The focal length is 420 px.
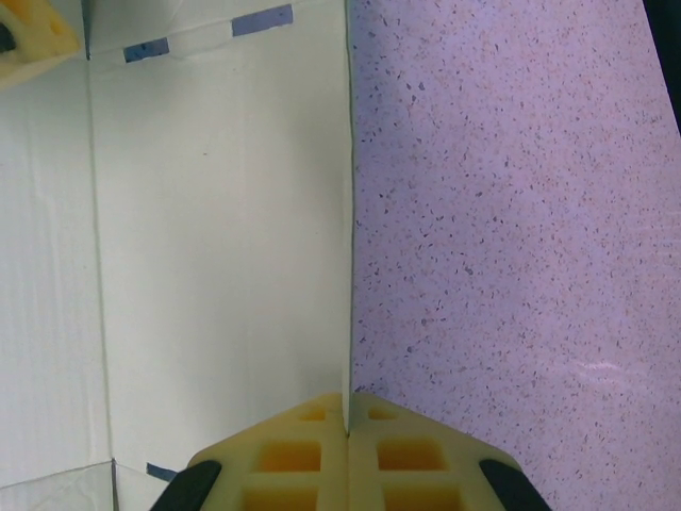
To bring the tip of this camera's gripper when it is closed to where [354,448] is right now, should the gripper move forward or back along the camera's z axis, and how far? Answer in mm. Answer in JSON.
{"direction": "back", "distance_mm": 26}

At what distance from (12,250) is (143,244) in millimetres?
42

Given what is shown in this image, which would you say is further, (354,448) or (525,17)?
(525,17)

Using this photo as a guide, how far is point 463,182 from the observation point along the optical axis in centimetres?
24.6

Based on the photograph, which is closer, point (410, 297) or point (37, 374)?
point (37, 374)

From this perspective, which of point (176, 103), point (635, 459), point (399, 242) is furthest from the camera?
point (635, 459)

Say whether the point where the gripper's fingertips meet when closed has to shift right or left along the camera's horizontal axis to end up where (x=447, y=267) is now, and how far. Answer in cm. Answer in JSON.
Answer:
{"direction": "right", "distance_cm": 6.0}

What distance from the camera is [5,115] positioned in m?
0.138

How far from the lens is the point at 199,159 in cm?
14.0

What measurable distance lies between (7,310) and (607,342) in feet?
1.241

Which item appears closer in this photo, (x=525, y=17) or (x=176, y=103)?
(x=176, y=103)

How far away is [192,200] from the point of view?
0.142 m

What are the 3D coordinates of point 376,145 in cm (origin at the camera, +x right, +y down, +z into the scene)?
(1.8, -5.9, 21.5)

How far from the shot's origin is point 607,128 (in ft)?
1.047

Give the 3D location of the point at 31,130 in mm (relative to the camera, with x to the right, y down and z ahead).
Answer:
(-107, -44, 142)

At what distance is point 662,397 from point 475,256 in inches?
10.96

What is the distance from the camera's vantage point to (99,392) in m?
0.158

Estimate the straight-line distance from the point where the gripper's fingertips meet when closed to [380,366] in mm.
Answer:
131

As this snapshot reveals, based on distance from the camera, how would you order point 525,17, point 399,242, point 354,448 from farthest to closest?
point 525,17 → point 399,242 → point 354,448

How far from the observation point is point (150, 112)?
144 millimetres

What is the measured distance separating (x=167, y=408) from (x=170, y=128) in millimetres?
101

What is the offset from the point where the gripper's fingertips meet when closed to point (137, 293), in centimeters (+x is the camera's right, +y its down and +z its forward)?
(-7.7, -2.2, 5.9)

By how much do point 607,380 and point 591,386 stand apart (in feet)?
0.073

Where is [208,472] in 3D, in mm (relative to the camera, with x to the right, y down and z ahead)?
(-20, 31, 60)

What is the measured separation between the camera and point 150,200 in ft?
0.483

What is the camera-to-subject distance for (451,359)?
24.5cm

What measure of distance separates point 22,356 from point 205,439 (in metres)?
0.070
